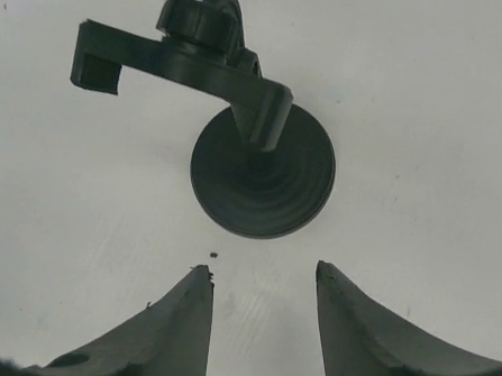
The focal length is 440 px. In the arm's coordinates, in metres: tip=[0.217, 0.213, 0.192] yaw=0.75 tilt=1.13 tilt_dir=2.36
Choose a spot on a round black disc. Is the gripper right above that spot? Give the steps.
Round black disc: pixel (262, 195)
Where the gripper would land: (285, 303)
Gap right in the picture: about -0.016 m
Gap up in the picture: about 0.078 m
Picture right, in the arm's axes = (cos(yaw), sin(yaw)) = (cos(0.75), sin(0.75)) = (0.732, 0.682)
Picture up, in the arm's axes = (-sin(yaw), cos(yaw)) = (-0.682, 0.732)
Move = gap right * picture right + gap up * picture up = -0.016 * (0.732, 0.682) + 0.078 * (-0.682, 0.732) = (-0.065, 0.046) m
New position = tip + move = (0.217, 0.213) + (-0.065, 0.046) = (0.152, 0.259) m
Distance to move = sqrt((-0.065)^2 + 0.046^2) = 0.080 m
Lined up (within 0.02 m)? 0.080 >= 0.02, so no
